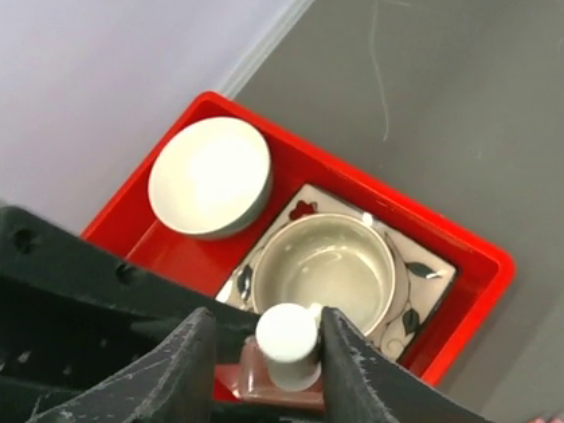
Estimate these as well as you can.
left shift needed to align gripper with the metal bowl at (326, 258)?
A: Yes B: No
B

What's the left-right separation from the fingertips to the white cap at (285, 335) in centimetres?
Right by 0.5 cm.

Guess how far the metal bowl at (326, 258) is from the lens.
A: 57.6 cm B: 16.6 cm C: 30.9 cm
A

